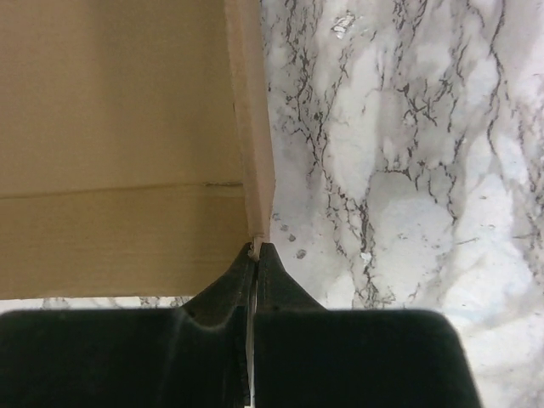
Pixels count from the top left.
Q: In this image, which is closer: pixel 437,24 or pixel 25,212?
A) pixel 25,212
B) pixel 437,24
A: B)
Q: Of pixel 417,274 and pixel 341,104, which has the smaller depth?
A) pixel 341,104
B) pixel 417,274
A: A)
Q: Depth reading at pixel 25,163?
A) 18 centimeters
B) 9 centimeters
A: A)
